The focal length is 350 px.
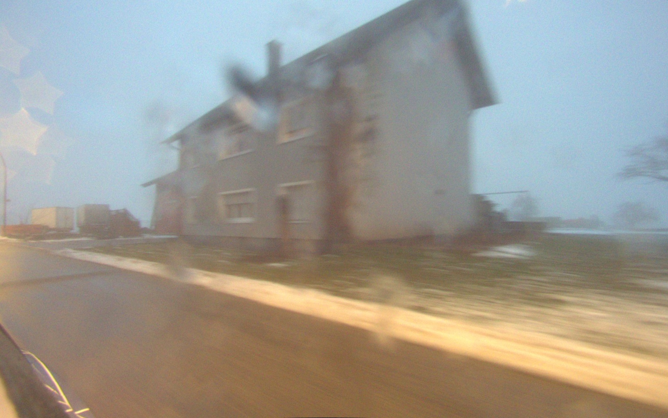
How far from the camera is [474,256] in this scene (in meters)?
7.42

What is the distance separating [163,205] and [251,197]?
2172 cm

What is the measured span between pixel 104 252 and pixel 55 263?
1894 millimetres

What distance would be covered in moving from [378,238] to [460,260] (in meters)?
4.60

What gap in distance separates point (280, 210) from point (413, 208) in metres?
5.10

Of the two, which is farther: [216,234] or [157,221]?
[157,221]

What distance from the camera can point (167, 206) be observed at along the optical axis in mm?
30916

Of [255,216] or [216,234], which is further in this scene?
[216,234]

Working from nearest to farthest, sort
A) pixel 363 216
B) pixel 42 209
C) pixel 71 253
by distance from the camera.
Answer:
pixel 363 216, pixel 71 253, pixel 42 209

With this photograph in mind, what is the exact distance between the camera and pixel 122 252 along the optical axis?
12.7 meters

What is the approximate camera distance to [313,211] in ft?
36.3

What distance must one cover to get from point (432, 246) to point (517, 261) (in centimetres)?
179

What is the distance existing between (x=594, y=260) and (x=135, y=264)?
11278 millimetres

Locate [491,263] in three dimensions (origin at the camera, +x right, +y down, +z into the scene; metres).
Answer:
(3.25, 1.08, 6.94)

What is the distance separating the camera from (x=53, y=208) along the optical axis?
30870 mm

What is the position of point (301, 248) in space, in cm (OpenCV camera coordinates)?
(-89, 130, 1140)

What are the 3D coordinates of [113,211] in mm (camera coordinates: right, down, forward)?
(-16580, 273, 26696)

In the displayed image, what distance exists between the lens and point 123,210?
2511cm

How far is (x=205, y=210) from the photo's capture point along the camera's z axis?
16.4 metres

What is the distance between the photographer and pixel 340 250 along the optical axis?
10.3 metres

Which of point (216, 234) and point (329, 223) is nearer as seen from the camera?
point (329, 223)

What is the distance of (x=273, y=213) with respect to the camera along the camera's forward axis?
12.6 metres

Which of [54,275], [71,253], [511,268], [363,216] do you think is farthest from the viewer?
[71,253]
